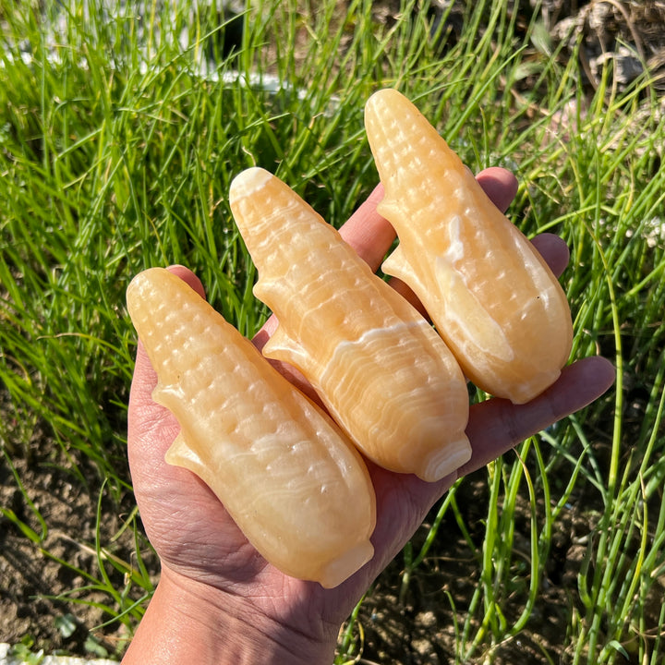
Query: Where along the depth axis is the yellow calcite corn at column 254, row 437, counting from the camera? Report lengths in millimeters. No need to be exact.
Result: That's 362mm.
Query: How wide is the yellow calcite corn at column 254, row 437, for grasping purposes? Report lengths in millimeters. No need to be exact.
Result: Just about 43mm.
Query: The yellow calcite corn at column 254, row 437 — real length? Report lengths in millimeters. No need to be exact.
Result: Roughly 120mm.
